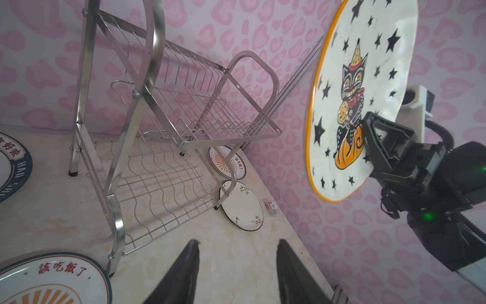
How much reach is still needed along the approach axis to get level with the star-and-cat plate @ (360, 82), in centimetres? 13cm.
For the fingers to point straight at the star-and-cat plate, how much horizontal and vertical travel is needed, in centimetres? Right by 14cm and up by 7cm.
